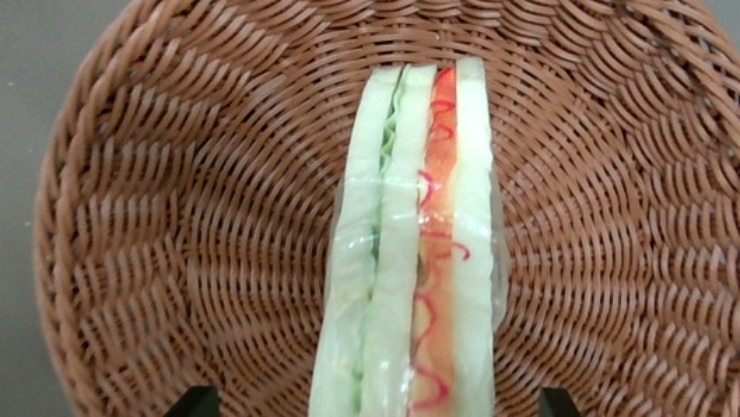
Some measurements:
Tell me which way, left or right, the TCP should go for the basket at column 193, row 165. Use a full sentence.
With respect to the fingers, the basket at column 193, row 165 is located on the left.
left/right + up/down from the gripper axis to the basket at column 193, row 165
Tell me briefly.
The gripper should go 91 millimetres left and 64 millimetres up.
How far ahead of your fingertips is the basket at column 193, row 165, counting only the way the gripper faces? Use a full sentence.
Measured along the approach axis, the fingertips are short of the basket at column 193, row 165 by 92 millimetres.
